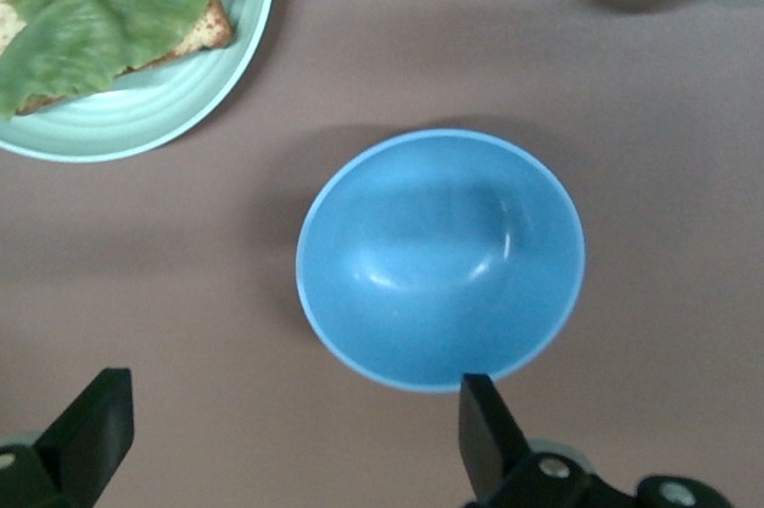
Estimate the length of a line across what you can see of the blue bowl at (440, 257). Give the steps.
Real size ≈ 13.4 cm
Edge pixels: (296, 260), (583, 260)
Size in the image = 583 - 296 = 287 px
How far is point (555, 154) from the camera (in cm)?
30.2
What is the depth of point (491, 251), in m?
0.306
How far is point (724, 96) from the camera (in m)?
0.291
